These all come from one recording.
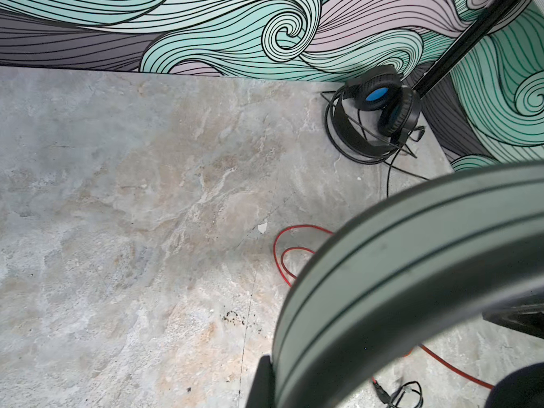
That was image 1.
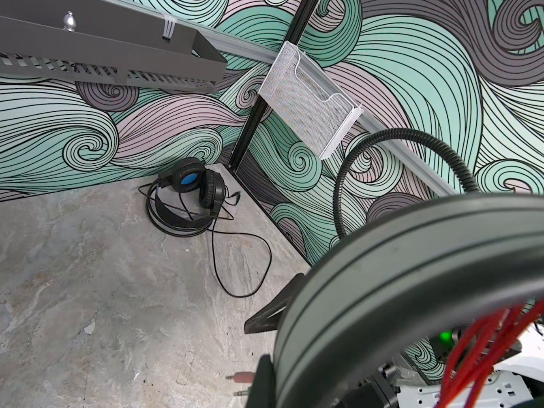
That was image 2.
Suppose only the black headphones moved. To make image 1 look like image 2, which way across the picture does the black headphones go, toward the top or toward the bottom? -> toward the bottom
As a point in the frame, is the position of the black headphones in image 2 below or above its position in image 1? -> below
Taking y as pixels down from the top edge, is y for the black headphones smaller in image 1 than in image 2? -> yes
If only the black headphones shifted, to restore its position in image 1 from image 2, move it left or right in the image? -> right
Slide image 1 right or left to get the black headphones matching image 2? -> left
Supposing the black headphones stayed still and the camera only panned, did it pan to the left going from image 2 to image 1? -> yes
